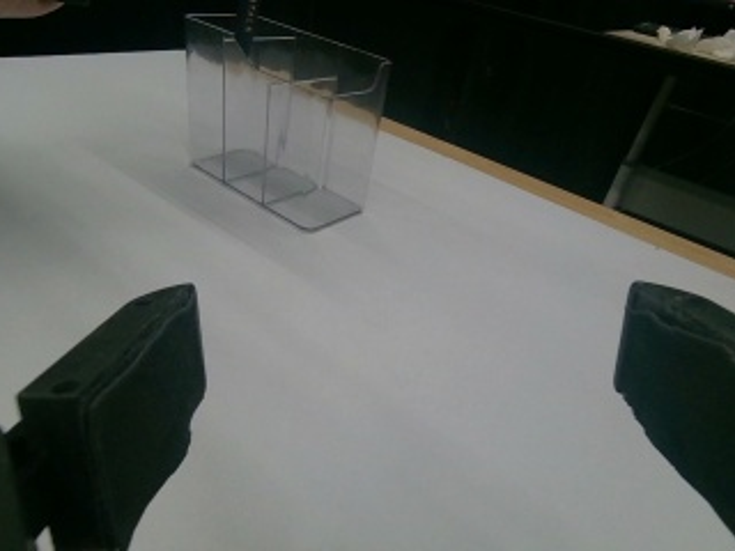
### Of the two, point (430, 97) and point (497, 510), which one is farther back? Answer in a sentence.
Point (430, 97) is further away.

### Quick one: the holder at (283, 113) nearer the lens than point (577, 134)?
yep

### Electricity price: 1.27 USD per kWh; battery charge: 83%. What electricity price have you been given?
The electricity price is 1.27 USD per kWh.

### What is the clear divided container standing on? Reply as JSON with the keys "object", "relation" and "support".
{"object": "clear divided container", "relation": "on", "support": "white tabletop"}

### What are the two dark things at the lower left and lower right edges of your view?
Your gripper's fingers

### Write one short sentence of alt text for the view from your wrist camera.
Two dark gripper fingers reach over a white table with a clear plastic organiser near its far side.

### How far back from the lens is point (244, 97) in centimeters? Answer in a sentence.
It's 30.0 centimetres away.

